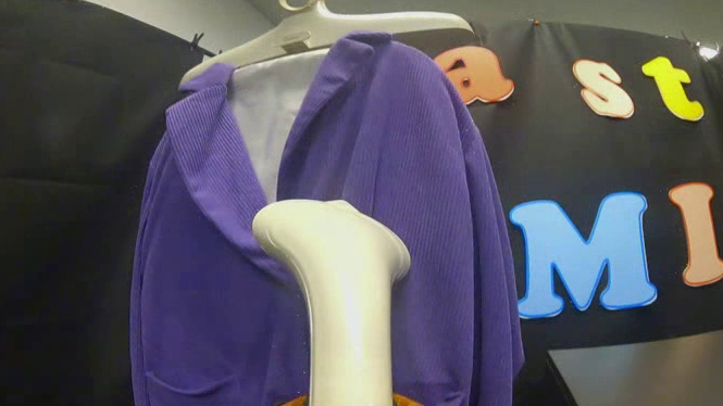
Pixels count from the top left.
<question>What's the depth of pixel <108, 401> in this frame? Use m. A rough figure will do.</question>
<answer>Maybe 0.55 meters.</answer>
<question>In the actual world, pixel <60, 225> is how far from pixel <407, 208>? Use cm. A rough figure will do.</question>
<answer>Around 80 centimeters.</answer>
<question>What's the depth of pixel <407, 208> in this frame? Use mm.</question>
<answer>Close to 268 millimeters.</answer>
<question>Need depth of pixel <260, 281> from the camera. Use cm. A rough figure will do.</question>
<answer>Roughly 27 centimeters from the viewpoint.</answer>
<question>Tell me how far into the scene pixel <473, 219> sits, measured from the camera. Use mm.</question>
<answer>Looks like 270 millimeters.</answer>
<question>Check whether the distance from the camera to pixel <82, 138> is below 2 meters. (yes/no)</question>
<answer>yes</answer>
